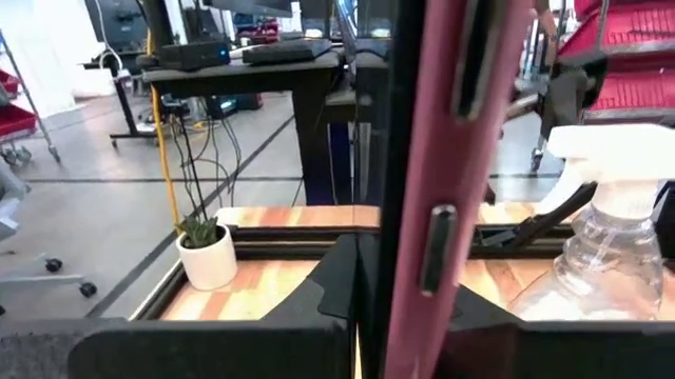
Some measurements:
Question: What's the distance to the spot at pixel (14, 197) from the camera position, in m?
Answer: 1.32

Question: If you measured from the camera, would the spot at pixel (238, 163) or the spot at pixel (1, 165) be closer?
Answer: spot at pixel (1, 165)

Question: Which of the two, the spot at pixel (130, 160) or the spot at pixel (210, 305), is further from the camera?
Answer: spot at pixel (130, 160)

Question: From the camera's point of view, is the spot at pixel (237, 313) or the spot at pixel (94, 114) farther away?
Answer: spot at pixel (94, 114)

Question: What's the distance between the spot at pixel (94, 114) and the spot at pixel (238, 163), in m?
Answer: 3.14

